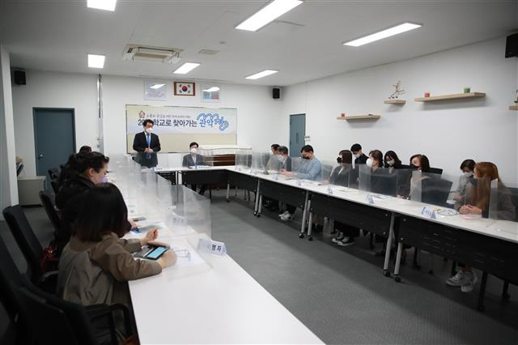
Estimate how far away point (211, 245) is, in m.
2.09
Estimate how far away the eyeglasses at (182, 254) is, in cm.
212.7
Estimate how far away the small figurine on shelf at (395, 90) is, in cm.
638.9
